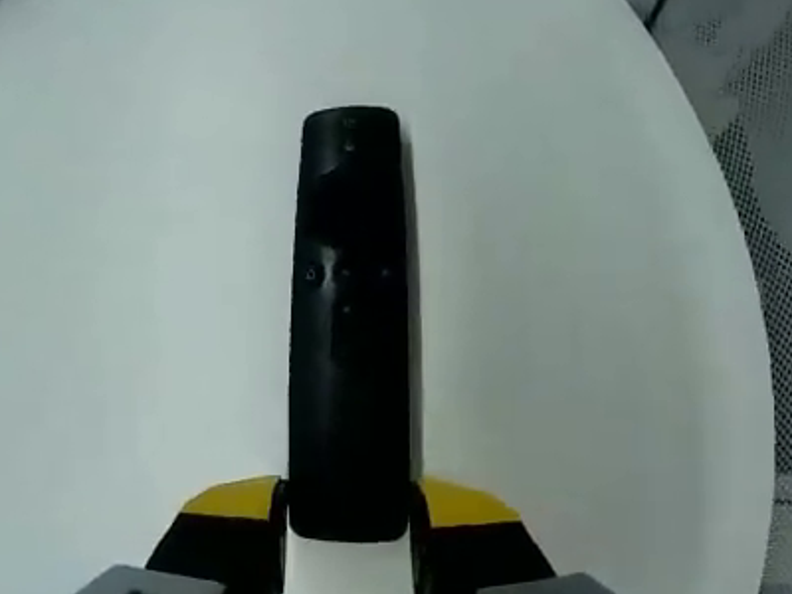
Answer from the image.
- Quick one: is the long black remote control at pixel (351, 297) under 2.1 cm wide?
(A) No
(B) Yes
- A
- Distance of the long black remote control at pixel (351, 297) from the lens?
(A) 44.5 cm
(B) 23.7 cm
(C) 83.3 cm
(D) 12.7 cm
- D
